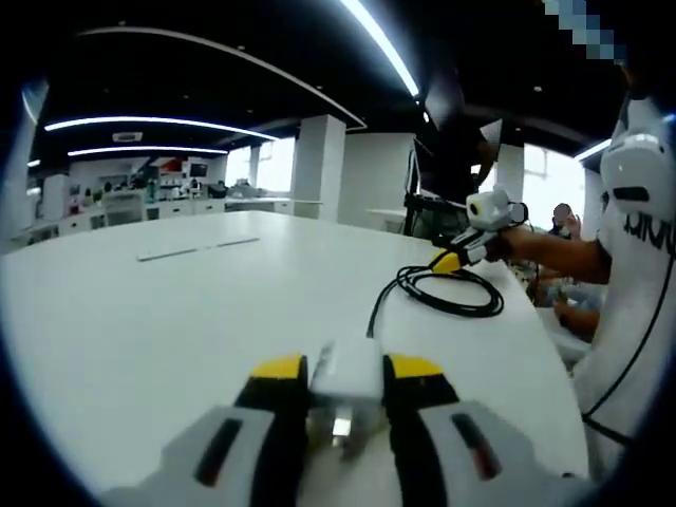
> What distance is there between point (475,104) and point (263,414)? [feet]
14.2 ft.
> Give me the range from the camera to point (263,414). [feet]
0.2 ft.
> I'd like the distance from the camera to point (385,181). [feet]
16.0 ft.
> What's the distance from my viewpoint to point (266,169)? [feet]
18.0 ft.
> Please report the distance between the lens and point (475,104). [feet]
8.7 ft.
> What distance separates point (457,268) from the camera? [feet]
1.1 ft.
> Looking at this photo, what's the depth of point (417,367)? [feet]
0.3 ft.
